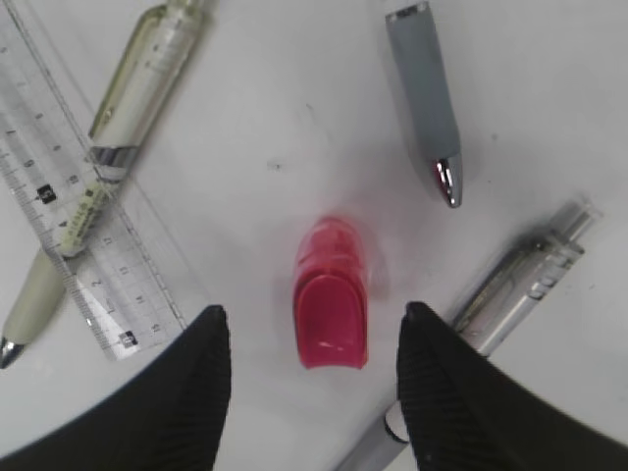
> Okay, and how long is the pink pencil sharpener at 333,295?
4.4 centimeters
> Give your best guess for how wide the pink pencil sharpener at 333,295 is.
1.9 centimeters
> I want the one farther from the camera, the silver pen at 520,276 or the pink pencil sharpener at 333,295.
The silver pen
> Estimate depth: the yellow-green pen at 138,88.
13.4 centimeters
